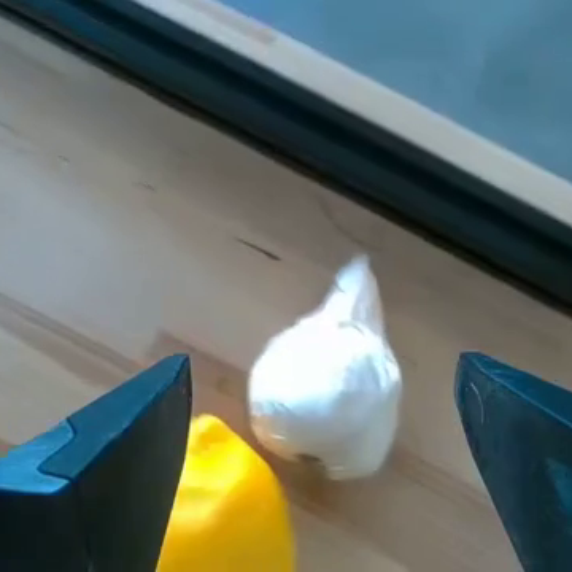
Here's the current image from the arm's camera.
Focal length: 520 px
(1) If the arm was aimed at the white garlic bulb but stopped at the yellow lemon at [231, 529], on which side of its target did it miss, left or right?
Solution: left
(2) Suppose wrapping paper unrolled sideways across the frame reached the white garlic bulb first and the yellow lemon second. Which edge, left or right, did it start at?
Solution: right
